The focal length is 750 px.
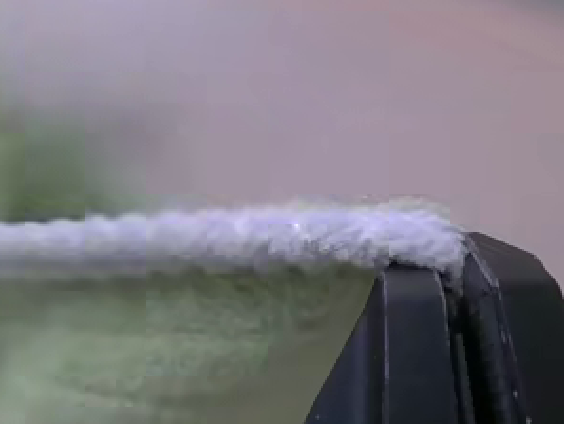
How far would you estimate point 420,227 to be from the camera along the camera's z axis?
8.9 cm

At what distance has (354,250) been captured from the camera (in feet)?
0.30

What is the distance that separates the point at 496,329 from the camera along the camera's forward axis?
0.07 m

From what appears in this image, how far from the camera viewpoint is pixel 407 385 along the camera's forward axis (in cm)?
6.4

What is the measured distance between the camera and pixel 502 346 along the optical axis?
6.7 cm

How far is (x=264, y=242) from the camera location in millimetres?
102
